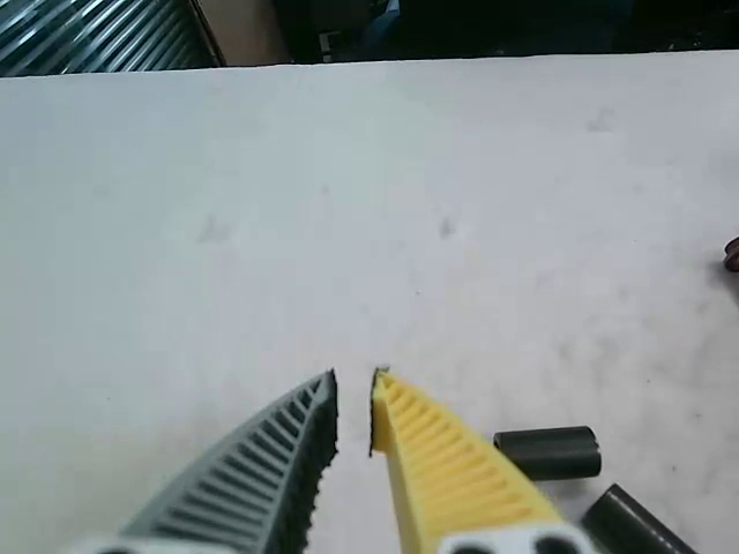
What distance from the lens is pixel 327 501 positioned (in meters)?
0.183

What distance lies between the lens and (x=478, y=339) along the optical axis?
0.222 m

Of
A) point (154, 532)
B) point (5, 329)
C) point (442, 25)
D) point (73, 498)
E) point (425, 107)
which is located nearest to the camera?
point (154, 532)

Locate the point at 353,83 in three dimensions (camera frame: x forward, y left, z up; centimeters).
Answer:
(38.0, 1.2, 14.2)

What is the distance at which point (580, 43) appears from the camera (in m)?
0.408

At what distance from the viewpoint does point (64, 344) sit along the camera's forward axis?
0.238 meters

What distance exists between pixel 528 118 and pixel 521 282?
14.0 centimetres

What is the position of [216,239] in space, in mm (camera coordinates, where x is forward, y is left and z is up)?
(278, 82, 21)

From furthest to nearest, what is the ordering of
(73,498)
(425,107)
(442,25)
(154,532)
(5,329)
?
(442,25) > (425,107) > (5,329) > (73,498) > (154,532)

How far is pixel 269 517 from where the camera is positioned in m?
0.081

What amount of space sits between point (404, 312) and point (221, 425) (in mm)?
91

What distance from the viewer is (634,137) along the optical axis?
30.7 centimetres

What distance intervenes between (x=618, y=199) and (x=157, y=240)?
0.803ft

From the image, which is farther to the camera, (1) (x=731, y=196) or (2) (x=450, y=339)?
(1) (x=731, y=196)

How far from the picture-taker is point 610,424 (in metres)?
0.193

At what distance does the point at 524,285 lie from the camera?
240 mm

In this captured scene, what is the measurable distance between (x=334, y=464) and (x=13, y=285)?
0.194 m

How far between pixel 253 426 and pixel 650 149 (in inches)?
11.32

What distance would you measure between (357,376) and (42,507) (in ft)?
0.407

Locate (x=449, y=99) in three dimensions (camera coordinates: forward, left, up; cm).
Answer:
(35.4, -5.4, 12.1)

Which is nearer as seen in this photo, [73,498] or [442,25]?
[73,498]

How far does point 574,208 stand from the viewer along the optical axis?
10.70 inches

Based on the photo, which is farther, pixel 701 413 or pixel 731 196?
pixel 731 196
